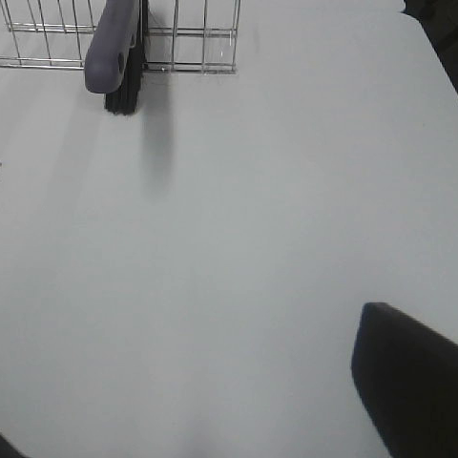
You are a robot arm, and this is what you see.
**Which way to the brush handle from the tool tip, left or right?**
Left

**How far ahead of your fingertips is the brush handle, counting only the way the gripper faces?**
0.306 m

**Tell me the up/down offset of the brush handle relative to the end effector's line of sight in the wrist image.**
Up: 0.073 m

